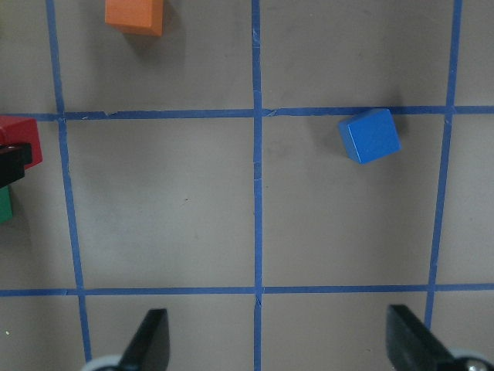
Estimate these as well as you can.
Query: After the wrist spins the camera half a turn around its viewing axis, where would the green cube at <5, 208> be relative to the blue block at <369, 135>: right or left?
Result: Right.
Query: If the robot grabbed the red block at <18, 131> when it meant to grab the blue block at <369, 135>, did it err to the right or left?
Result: Left.
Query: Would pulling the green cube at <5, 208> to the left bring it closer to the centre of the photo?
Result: No.
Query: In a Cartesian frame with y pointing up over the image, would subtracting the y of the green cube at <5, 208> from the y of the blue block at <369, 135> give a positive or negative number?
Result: Positive.
